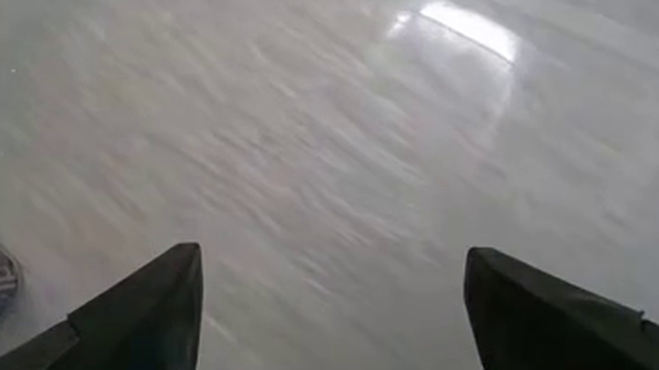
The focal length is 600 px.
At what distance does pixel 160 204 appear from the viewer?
0.23 m

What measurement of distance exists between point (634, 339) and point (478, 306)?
31 mm

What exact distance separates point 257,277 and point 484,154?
91 mm

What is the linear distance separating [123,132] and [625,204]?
0.596 ft

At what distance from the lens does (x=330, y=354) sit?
0.21 m

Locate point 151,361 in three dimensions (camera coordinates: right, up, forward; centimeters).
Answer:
(-2.3, -2.3, 7.5)

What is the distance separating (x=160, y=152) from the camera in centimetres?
22.8

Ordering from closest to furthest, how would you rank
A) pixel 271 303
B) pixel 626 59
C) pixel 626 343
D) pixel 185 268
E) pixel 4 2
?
1. pixel 626 343
2. pixel 185 268
3. pixel 626 59
4. pixel 271 303
5. pixel 4 2

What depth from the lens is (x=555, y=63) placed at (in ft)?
0.65

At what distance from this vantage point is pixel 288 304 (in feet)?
0.71

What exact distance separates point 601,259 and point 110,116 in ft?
0.61

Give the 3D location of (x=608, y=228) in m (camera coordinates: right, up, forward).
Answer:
(0.087, -0.013, 0.193)

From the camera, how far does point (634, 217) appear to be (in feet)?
0.63

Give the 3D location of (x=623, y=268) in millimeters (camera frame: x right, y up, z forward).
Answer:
(91, -26, 192)

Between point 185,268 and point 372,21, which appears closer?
point 185,268

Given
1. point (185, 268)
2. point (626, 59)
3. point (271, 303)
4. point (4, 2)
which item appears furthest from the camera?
point (4, 2)

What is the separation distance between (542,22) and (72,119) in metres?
0.18

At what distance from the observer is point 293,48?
0.713 ft

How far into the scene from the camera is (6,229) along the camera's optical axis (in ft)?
0.80

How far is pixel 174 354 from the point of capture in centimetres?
8.5

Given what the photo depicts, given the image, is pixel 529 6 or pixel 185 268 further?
pixel 529 6

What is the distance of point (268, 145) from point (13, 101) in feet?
0.39

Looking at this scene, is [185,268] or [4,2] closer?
[185,268]
